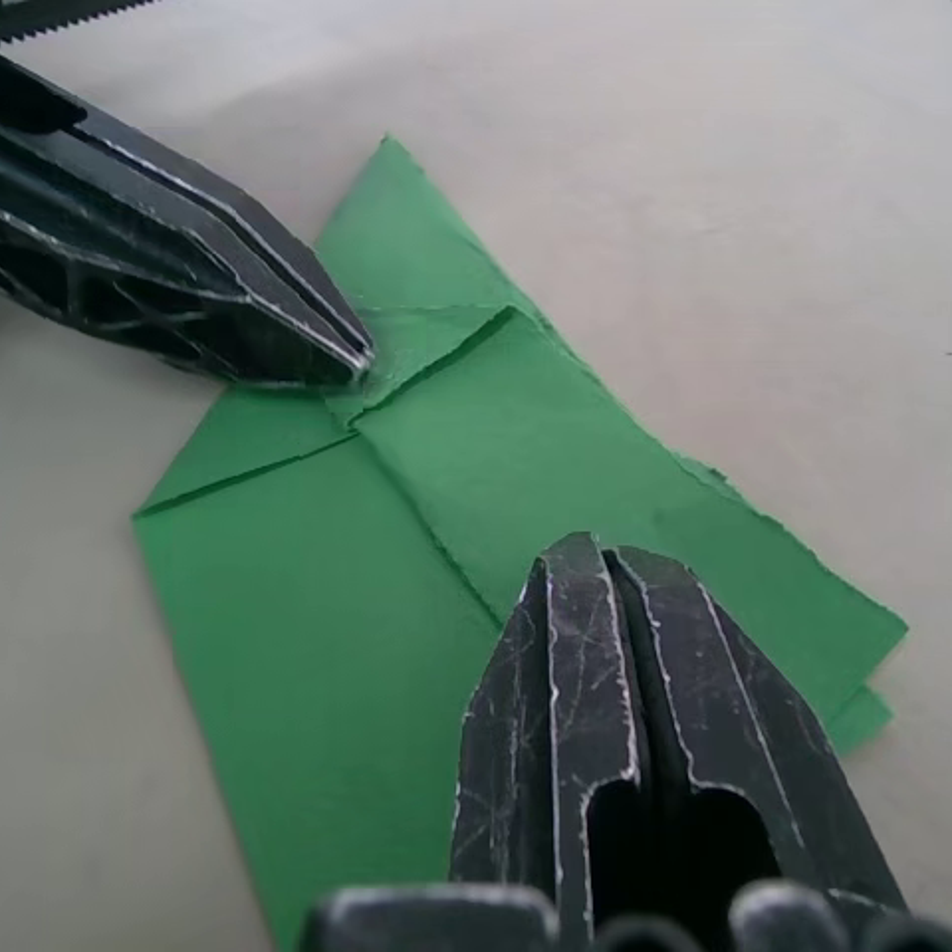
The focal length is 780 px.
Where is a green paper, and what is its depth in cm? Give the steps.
Position in the image: (340, 544)
Opposite edges: (243, 845), (640, 427)
Size in the image = √((640 − 243)² + (845 − 427)²) = 576 px
Actual size ≈ 7.9 cm
Depth = focal length × actual size ÷ size in the image = 780 × 7.9 ÷ 576 = 10.7 cm
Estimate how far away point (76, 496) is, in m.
0.122
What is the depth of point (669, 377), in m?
0.132
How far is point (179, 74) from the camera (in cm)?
19.4
